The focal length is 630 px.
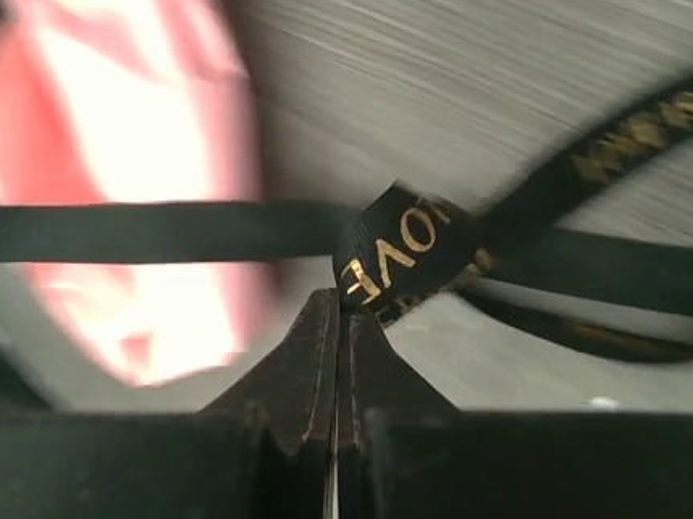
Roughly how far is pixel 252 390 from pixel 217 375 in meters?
0.249

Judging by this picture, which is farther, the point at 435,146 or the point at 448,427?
the point at 435,146

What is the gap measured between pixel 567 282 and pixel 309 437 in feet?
0.633

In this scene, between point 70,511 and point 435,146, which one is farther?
point 435,146

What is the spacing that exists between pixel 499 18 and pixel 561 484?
0.802 feet

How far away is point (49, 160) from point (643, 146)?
273 mm

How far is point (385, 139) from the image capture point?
274 mm

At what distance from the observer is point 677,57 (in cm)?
21.9

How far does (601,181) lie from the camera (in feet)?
0.755

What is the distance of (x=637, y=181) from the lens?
229 millimetres

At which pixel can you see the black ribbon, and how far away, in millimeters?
[154, 232], 263 millimeters

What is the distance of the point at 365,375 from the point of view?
9.5cm

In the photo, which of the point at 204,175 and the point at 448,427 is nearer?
the point at 448,427

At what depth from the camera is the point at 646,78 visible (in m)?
0.224

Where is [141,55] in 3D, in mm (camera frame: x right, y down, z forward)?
(-87, -86, 263)

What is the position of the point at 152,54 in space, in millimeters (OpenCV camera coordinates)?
(-81, -86, 262)

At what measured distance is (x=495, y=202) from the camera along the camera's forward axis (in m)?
0.252

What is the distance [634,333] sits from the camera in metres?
0.234
